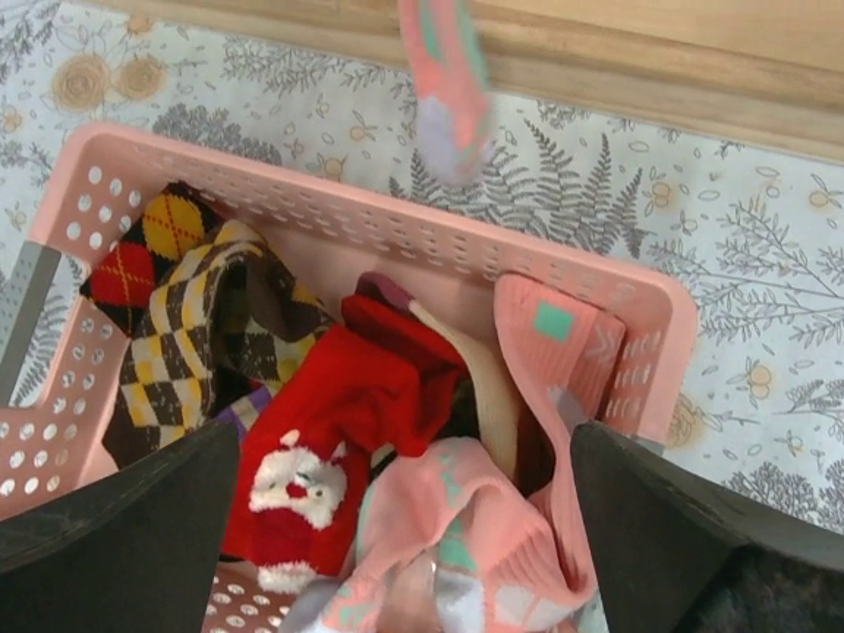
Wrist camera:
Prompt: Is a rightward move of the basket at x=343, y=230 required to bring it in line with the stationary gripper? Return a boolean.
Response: true

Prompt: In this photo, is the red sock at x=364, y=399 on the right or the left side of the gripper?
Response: left

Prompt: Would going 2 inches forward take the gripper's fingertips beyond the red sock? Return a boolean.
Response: false

